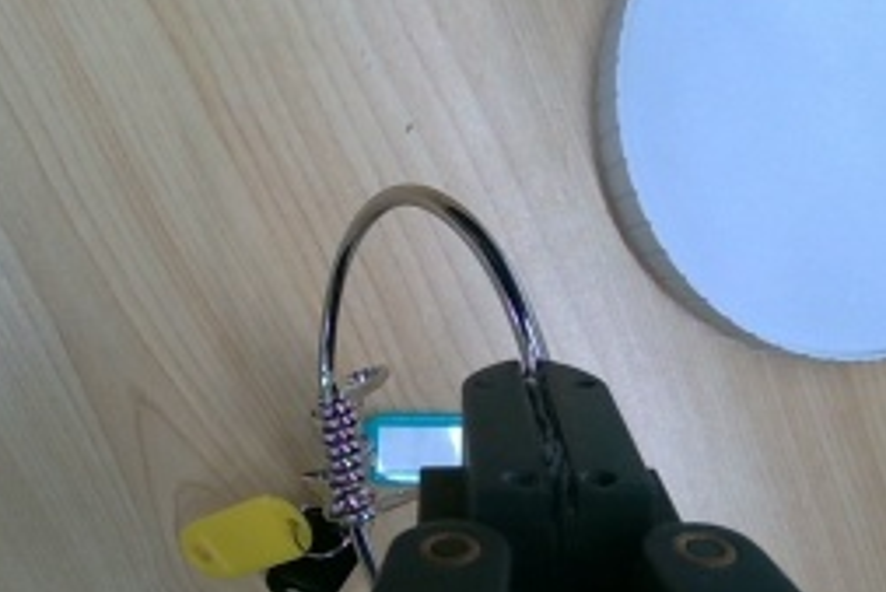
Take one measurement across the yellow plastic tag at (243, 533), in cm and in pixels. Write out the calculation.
Physical size ≈ 2.2 cm
Edge pixels: (232, 504), (258, 573)
Apparent size = √((258 - 232)² + (573 - 504)²) = 74 px
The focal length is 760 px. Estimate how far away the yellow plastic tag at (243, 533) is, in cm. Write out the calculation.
Depth = focal length · physical size / apparent size = 760 · 2.2 / 74 = 22.6 cm
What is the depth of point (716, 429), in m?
0.26
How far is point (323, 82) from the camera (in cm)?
22.4
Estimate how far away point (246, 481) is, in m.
0.23
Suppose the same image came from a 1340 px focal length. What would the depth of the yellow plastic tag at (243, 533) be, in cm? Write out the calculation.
Depth = focal length · physical size / apparent size = 1340 · 2.2 / 74 = 39.8 cm
